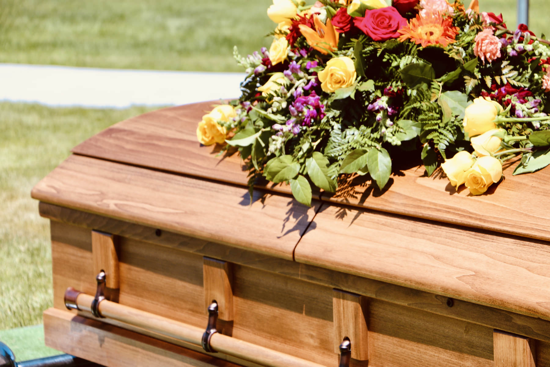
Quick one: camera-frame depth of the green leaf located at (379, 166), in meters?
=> 1.522 m
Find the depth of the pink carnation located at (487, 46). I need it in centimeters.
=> 153.2 cm
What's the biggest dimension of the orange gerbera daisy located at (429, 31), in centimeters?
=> 10.6 cm
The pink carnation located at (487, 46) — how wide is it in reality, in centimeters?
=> 5.7 cm
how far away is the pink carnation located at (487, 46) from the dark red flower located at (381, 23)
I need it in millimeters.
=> 187 mm
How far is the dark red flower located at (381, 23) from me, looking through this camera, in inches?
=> 62.2 in
